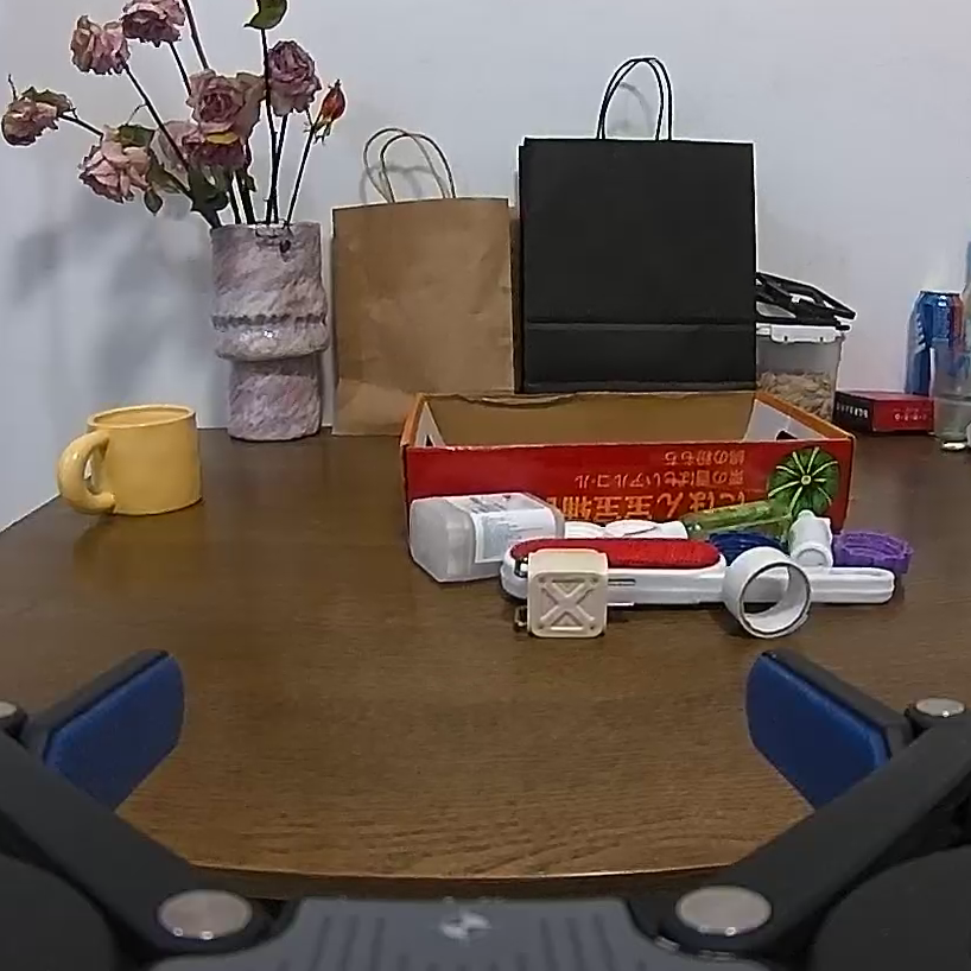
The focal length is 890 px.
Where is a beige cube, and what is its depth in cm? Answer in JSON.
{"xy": [569, 602], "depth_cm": 46.2}
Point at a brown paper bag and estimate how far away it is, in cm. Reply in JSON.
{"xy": [420, 316], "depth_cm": 98.0}
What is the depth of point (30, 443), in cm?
110.4
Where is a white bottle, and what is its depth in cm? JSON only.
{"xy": [480, 537], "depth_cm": 53.5}
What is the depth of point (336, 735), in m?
0.372
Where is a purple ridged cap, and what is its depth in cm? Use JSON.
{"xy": [874, 551], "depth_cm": 52.7}
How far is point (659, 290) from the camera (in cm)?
91.9
